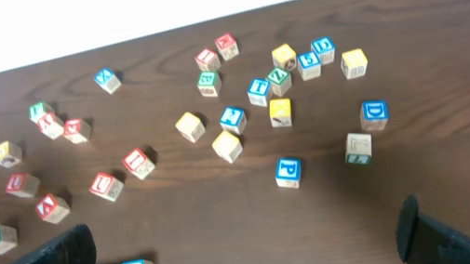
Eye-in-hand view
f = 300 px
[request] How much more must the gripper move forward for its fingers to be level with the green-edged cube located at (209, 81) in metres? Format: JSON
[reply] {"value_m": 0.420}
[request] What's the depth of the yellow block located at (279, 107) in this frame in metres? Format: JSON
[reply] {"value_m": 0.447}
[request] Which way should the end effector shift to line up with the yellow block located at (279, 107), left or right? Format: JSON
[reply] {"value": "right"}
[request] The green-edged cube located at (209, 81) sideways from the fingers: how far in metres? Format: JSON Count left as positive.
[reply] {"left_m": 0.055}
